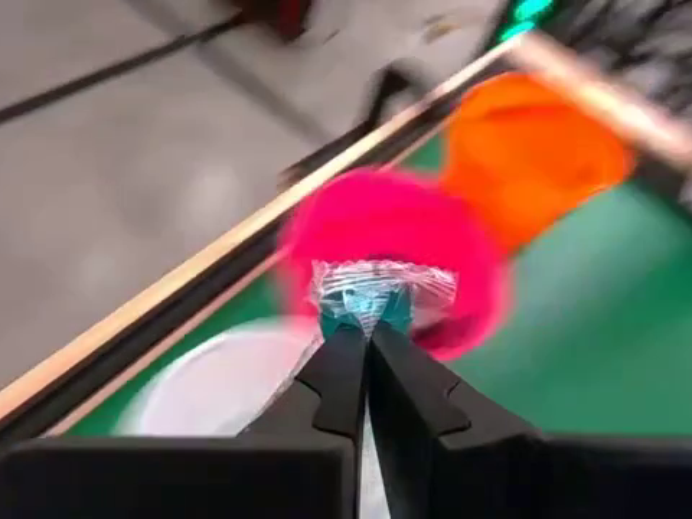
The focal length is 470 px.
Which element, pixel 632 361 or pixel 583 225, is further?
pixel 583 225

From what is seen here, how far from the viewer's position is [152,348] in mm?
345

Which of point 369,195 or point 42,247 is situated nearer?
point 369,195

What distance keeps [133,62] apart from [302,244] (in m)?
1.796

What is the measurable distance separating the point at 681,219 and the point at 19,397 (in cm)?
68.6

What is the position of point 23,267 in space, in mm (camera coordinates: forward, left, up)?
(1219, 873, -21)

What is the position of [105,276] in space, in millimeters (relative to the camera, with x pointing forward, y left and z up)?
(1260, 665, -46)

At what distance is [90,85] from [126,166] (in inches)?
16.38

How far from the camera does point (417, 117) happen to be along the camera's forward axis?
0.544 m

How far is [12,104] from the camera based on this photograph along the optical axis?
1509 millimetres

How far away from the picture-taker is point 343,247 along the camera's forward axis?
36.9 centimetres

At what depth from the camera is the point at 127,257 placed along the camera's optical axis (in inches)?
51.36

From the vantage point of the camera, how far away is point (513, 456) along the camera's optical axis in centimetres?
4.0

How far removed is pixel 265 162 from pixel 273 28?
29.39 inches

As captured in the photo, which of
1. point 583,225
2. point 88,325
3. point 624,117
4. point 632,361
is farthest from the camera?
point 88,325

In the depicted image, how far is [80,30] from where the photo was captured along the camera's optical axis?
178.7 centimetres

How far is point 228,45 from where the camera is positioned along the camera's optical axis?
1928 mm

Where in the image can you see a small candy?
[376, 293]
